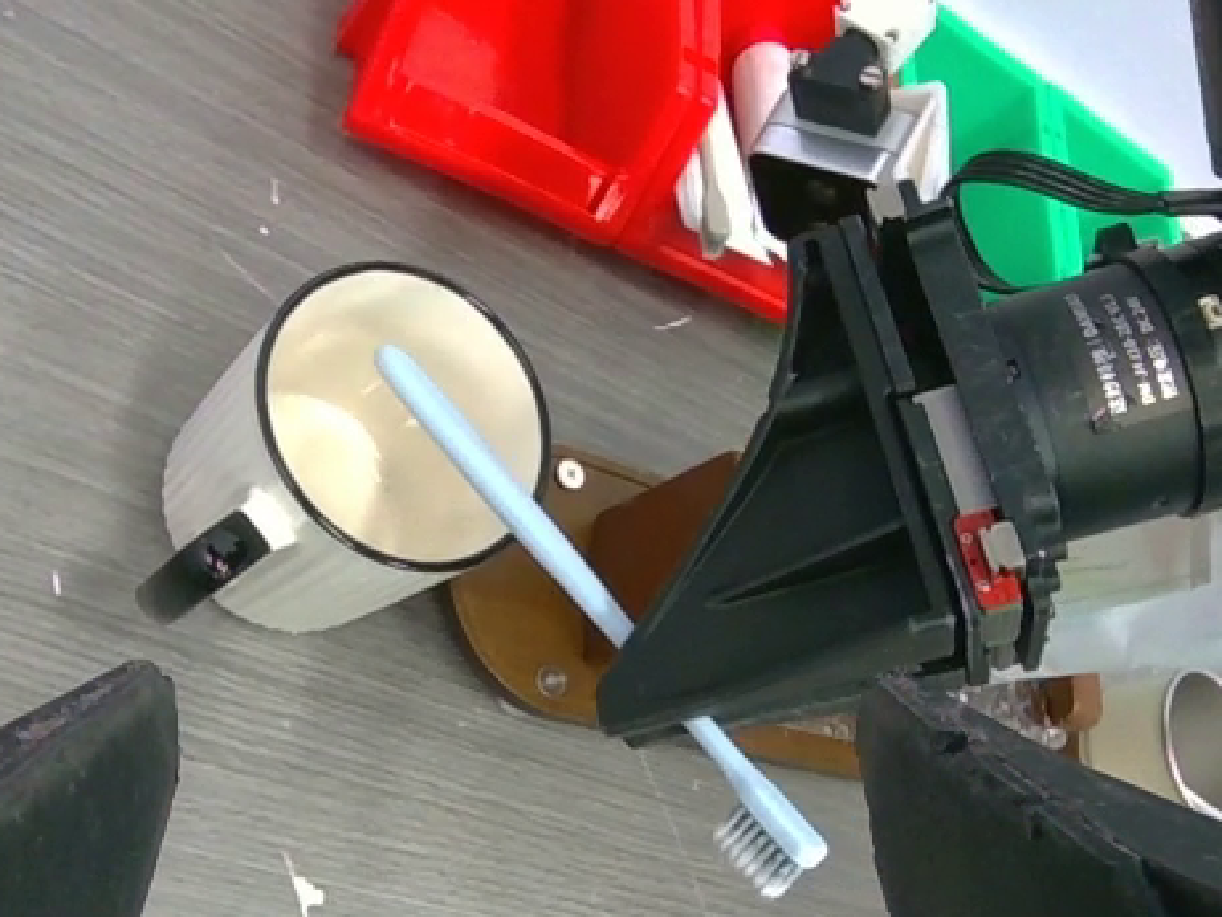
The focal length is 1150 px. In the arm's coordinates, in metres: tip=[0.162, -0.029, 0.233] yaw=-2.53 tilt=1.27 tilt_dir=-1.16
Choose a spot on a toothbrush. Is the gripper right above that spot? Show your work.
Toothbrush: pixel (770, 844)
Spot straight below the gripper: (87, 834)
Gap right in the picture ≈ 0.100 m
Gap up in the picture ≈ -0.010 m
Picture right, in the arm's axes = (cos(yaw), sin(yaw)) = (cos(-2.53), sin(-2.53)) = (-0.819, -0.574)
Picture up, in the arm's axes = (-sin(yaw), cos(yaw)) = (0.574, -0.819)
Move = gap right · picture right + gap up · picture up = 0.100 · (-0.819, -0.574) + (-0.010) · (0.574, -0.819) = (-0.088, -0.049) m
Goal = tip + move = (0.162, -0.029) + (-0.088, -0.049) = (0.074, -0.078) m
Length of the move = √((-0.088)² + (-0.049)²) = 0.101 m
Lined up (within 0.02 m)? 0.101 ≥ 0.02, so no
